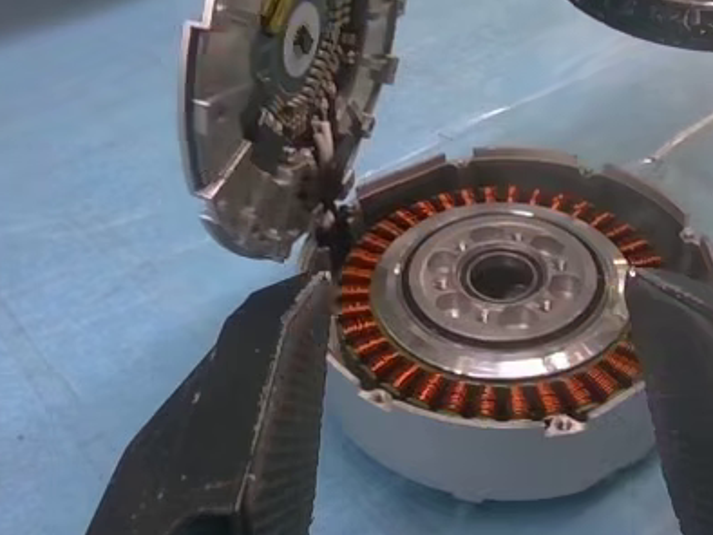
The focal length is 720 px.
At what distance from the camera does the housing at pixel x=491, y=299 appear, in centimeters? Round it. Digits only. 16
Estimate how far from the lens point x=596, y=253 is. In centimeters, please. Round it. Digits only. 16
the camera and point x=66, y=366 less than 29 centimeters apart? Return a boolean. True
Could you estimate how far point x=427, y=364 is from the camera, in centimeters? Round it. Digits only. 15
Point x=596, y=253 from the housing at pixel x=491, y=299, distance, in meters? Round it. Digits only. 0.03
